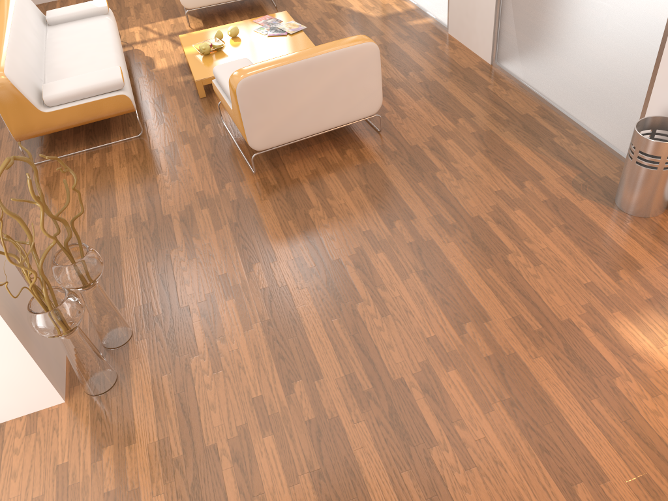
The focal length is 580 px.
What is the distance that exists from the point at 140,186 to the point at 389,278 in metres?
1.81

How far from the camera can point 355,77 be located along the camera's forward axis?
137 inches

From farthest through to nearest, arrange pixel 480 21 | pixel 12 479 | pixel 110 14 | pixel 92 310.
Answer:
pixel 110 14 > pixel 480 21 > pixel 92 310 > pixel 12 479

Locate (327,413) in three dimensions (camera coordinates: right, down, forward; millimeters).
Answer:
(-28, 659, 2334)

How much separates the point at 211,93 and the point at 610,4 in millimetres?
2850

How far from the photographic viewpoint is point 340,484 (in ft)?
6.93

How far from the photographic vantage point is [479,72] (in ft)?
14.3

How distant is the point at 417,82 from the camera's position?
4333mm

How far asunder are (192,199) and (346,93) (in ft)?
3.74

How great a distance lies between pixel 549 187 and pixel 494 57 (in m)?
1.55

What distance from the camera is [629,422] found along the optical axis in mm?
2170

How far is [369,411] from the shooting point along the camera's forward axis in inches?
91.4

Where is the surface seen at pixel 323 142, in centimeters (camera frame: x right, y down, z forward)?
(-7, -72, 385)

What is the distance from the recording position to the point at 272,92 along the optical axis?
131 inches

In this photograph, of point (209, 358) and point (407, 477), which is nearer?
point (407, 477)

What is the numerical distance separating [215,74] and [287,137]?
2.52 feet

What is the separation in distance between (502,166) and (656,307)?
48.7 inches

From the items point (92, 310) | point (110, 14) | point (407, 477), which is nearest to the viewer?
point (407, 477)

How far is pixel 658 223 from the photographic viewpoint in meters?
2.94

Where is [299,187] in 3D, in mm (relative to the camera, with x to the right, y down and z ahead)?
(-211, -381, 3504)

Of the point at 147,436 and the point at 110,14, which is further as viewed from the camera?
the point at 110,14

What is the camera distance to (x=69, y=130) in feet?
14.3

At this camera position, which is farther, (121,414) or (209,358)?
(209,358)
